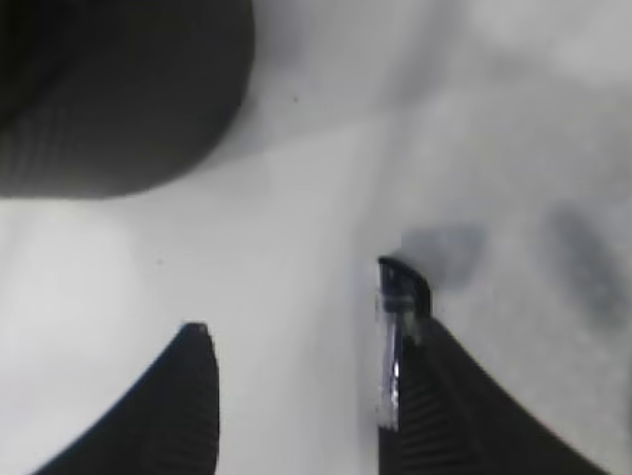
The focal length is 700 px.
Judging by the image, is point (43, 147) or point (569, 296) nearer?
point (43, 147)

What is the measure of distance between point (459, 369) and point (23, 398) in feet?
0.389

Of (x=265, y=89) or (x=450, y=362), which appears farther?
(x=265, y=89)

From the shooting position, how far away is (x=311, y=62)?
166 millimetres

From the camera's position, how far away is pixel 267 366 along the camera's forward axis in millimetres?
172

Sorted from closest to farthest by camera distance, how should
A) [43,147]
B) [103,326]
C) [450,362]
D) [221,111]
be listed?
[43,147] < [450,362] < [221,111] < [103,326]

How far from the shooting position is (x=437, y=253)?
0.169m

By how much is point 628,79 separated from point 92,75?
0.445ft

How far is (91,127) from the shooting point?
8.6cm

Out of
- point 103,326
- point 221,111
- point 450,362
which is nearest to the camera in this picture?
point 450,362

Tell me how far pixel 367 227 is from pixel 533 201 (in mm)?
40

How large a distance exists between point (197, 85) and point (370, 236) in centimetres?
6.5

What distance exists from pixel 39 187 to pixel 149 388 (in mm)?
33

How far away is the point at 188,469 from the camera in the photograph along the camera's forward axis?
9.5 centimetres

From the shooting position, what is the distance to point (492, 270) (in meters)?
0.169

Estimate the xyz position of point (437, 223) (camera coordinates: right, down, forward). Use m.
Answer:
(0.029, -0.003, 0.169)

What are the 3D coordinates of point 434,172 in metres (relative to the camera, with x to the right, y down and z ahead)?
(0.028, -0.015, 0.168)

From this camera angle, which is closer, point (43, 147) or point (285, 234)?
point (43, 147)

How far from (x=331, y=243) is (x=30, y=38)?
85 mm

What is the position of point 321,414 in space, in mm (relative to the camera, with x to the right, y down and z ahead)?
(1, 42, 172)

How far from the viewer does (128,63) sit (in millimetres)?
80

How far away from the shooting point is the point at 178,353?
10.4 centimetres

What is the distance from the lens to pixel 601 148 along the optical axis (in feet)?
0.546
